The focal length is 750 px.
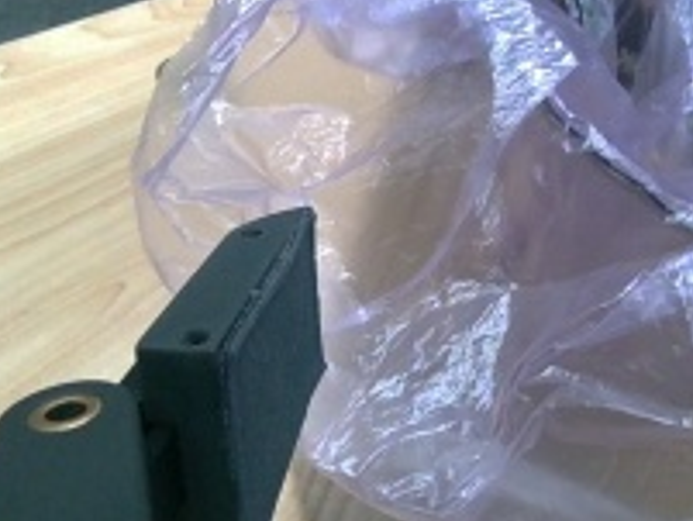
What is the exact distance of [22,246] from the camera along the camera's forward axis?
399 millimetres

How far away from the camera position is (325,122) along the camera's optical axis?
0.157 metres

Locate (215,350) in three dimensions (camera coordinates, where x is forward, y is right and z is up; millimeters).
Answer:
(71, -12, -8)

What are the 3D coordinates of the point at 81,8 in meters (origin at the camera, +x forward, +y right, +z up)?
(1.596, -0.534, 0.517)

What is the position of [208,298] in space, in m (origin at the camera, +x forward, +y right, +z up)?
(0.082, -0.014, -0.004)

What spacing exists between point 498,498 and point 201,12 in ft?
1.694

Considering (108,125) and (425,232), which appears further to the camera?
(108,125)

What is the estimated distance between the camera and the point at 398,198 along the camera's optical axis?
0.147 meters

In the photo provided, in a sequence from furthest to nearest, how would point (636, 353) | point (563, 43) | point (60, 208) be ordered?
point (60, 208) > point (563, 43) > point (636, 353)

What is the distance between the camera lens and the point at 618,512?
0.129m

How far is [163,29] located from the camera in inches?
21.44

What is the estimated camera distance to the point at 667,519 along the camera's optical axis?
0.421ft

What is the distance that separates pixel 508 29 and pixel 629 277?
0.055m

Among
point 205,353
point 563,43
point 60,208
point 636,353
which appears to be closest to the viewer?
point 205,353

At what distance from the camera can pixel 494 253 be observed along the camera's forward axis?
142mm

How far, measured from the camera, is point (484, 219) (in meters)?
0.142

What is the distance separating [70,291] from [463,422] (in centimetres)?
29.9

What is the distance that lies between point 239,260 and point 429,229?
6.3cm

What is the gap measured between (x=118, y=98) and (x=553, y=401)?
0.421 metres

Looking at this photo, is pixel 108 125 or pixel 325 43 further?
pixel 108 125

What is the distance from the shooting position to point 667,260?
12.3 centimetres
